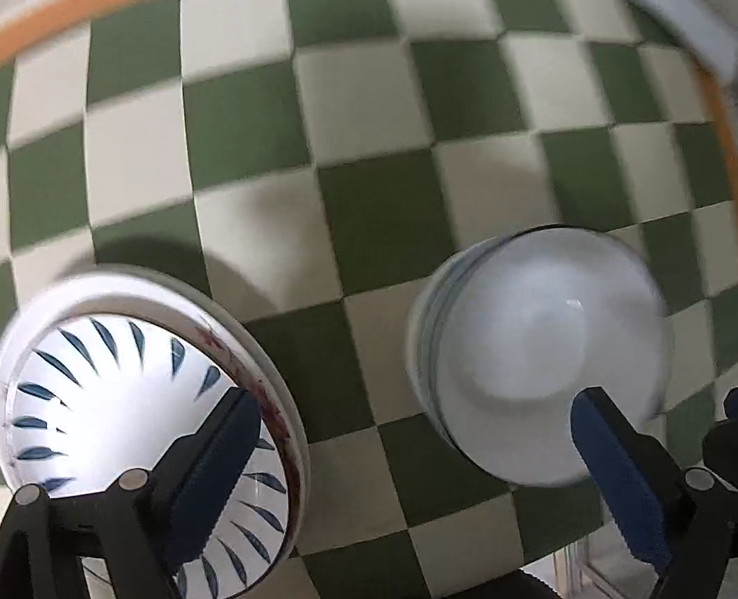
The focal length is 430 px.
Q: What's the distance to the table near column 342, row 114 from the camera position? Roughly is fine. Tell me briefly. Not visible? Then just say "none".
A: About 24 cm from the camera.
